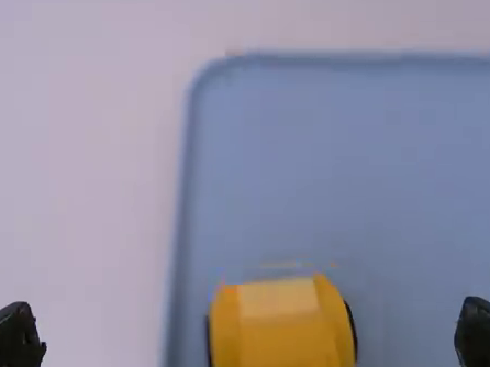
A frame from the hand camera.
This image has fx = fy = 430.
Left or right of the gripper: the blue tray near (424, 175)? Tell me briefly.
Confirmed: right.

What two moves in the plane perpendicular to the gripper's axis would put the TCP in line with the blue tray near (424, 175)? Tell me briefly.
Move the gripper 10.3cm right and 4.0cm down.

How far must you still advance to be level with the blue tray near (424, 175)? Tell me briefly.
It's 15.1cm.

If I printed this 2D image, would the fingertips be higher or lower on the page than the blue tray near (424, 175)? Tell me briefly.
The fingertips are lower in the 2D image.

